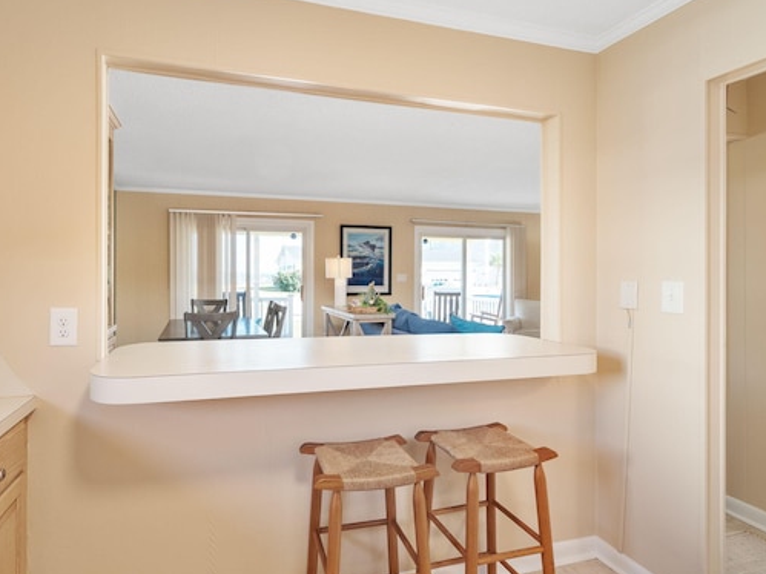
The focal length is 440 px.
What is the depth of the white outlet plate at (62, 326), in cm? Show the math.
Edge pixels: (63, 307), (63, 346)
True size ≈ 12.4 cm
Size in pixels = 346 − 307 = 39 px
Distance from the camera = focal length × true size ÷ size in pixels = 440 × 12.4 ÷ 39 = 139.9 cm
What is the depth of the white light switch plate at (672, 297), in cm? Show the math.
Edge pixels: (672, 280), (672, 313)
True size ≈ 12.7 cm
Size in pixels = 313 − 280 = 33 px
Distance from the camera = focal length × true size ÷ size in pixels = 440 × 12.7 ÷ 33 = 169.3 cm
